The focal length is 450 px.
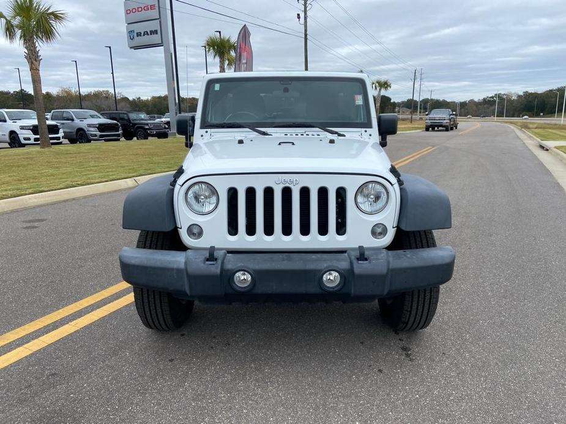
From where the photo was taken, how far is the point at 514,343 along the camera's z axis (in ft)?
9.91

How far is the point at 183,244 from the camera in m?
2.89

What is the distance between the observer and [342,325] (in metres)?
3.29

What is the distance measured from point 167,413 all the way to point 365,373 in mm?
1165

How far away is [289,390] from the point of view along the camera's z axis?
2.53 m

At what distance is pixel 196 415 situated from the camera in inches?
91.4

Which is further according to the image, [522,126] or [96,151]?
[522,126]

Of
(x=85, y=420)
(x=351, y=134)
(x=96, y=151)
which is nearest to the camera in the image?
(x=85, y=420)

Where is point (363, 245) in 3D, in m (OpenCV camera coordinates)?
(0.48, 0.20, 2.62)

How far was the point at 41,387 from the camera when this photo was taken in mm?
2545

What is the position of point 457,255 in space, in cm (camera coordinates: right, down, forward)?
(192, 47, 490)

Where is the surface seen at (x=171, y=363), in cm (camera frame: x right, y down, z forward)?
(-70, 95, 280)

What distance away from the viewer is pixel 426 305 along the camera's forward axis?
2906mm

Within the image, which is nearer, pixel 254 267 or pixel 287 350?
pixel 254 267

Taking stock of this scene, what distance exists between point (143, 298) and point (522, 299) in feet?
9.96

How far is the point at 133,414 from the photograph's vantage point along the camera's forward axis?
2320mm

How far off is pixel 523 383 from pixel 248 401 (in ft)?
5.18

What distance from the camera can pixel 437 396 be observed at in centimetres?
246

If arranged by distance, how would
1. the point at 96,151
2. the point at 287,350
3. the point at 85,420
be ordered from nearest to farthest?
the point at 85,420 → the point at 287,350 → the point at 96,151

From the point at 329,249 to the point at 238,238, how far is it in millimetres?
533

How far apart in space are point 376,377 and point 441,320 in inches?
38.4

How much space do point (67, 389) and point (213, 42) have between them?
31855 mm

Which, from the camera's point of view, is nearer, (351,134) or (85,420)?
(85,420)
